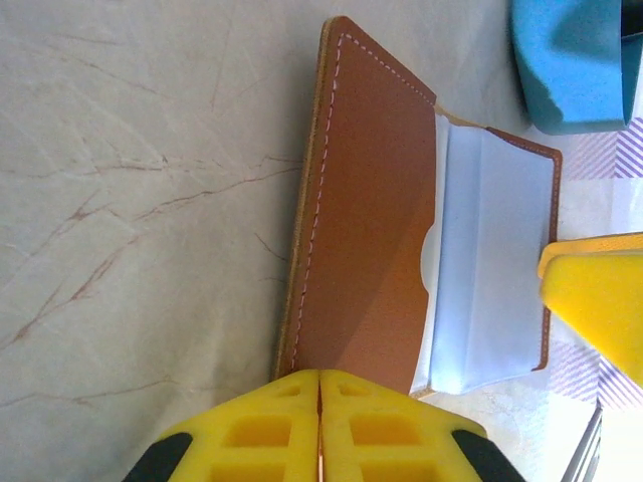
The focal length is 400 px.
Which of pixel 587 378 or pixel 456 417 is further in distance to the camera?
pixel 587 378

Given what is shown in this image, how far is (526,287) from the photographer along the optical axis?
16.7 centimetres

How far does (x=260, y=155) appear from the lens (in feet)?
0.28

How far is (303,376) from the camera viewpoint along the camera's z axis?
84mm

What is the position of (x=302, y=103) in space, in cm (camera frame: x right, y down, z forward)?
(-0.3, -3.3, 9.3)

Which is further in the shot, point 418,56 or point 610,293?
point 418,56

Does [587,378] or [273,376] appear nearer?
[273,376]

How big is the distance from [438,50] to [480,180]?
49 mm

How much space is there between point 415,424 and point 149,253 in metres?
0.05

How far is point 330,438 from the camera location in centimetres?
6.1

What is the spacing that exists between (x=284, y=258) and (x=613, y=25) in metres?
0.17

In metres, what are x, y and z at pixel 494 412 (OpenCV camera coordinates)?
(0.099, 0.094, 0.216)

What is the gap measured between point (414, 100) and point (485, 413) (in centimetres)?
17.2

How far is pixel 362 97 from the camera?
3.65 inches

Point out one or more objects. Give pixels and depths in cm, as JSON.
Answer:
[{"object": "card holder", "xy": [373, 221], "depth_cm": 10.2}]

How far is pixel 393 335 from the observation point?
116 millimetres

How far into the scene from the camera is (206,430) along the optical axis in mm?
64

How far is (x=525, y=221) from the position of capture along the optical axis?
0.535 feet
